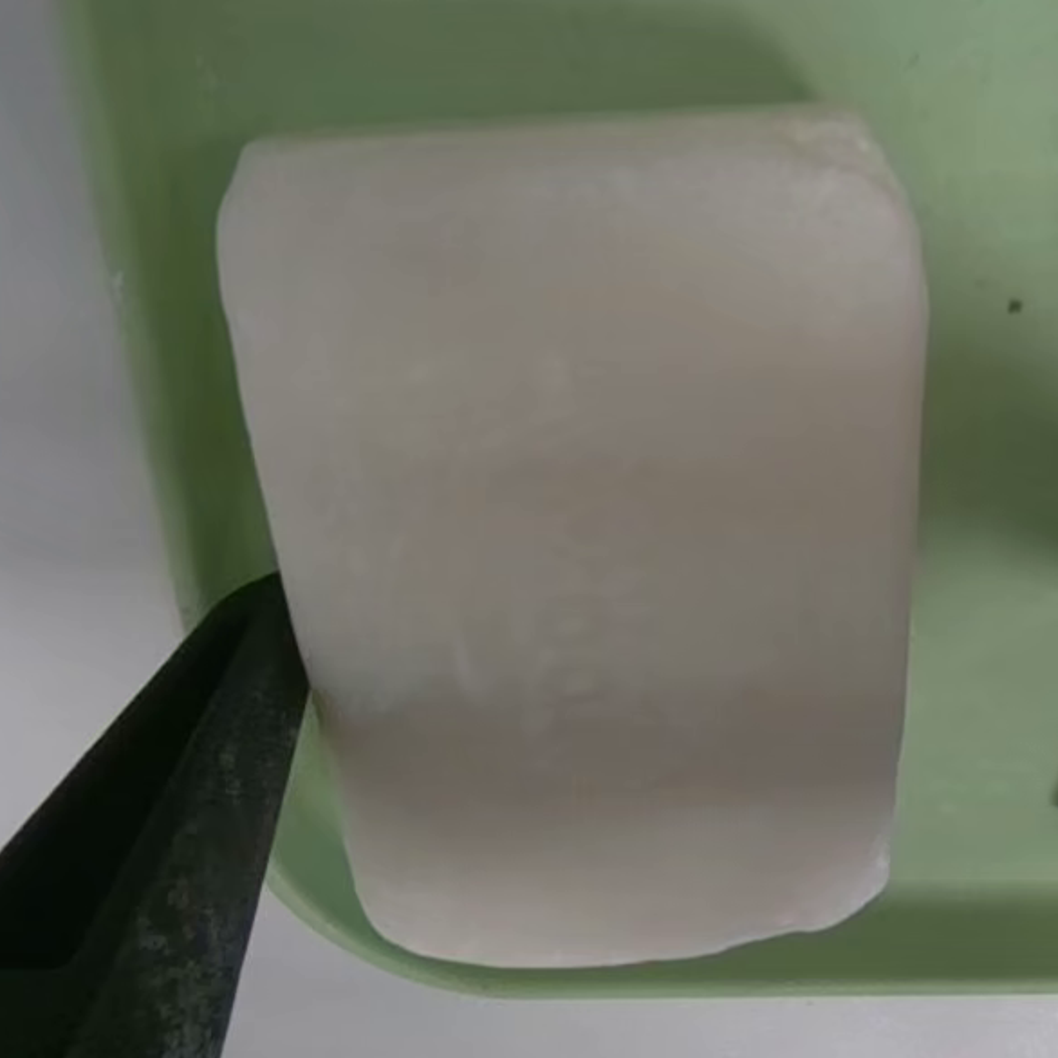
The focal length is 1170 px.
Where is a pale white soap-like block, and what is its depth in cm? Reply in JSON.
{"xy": [575, 318], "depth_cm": 9.7}
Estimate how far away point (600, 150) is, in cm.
9.3
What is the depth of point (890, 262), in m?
0.10
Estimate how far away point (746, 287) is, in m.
0.10
